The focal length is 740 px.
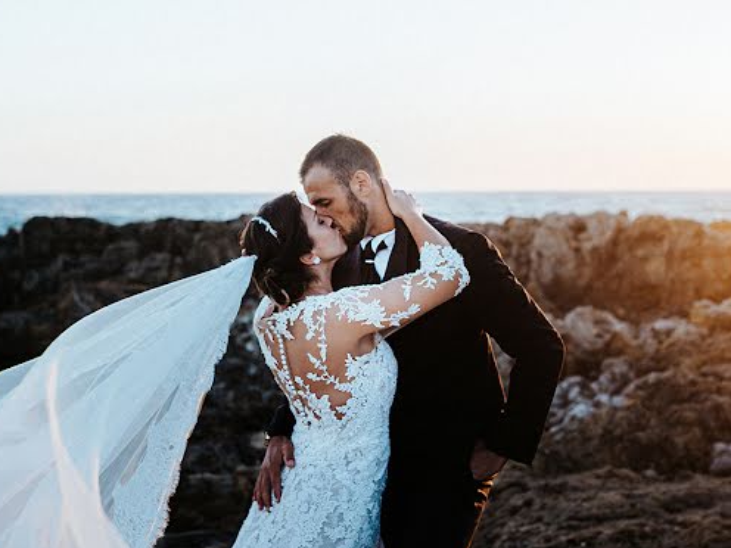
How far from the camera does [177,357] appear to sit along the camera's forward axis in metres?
2.83

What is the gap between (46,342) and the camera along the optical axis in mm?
13046

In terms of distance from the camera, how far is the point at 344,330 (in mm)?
2647

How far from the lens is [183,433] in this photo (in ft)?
9.17

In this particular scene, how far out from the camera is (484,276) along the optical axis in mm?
2911

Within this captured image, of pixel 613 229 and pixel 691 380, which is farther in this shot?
pixel 613 229

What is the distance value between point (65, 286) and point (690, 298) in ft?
38.4

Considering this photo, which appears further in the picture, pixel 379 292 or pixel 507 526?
pixel 507 526

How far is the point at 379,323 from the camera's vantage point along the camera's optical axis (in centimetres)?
262

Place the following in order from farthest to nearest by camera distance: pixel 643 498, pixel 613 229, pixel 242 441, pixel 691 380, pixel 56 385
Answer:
pixel 613 229
pixel 242 441
pixel 691 380
pixel 643 498
pixel 56 385

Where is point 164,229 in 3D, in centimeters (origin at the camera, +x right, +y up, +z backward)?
(-475, 106, -1724)

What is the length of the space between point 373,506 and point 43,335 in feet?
39.3

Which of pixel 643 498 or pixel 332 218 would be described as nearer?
pixel 332 218

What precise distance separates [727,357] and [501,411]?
438 centimetres

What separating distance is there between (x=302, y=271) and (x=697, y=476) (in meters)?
3.48

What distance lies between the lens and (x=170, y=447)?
276 centimetres

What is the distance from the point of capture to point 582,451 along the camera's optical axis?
563 cm

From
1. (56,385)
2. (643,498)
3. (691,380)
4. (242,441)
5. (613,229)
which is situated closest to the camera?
(56,385)

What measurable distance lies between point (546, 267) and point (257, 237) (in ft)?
34.9

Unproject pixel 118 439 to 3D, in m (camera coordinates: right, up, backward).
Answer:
(-0.88, -0.59, -2.63)

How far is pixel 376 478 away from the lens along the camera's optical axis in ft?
9.51

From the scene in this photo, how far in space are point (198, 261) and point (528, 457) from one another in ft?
45.3

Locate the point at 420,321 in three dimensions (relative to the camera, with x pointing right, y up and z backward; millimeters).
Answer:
(211, -184, -2903)
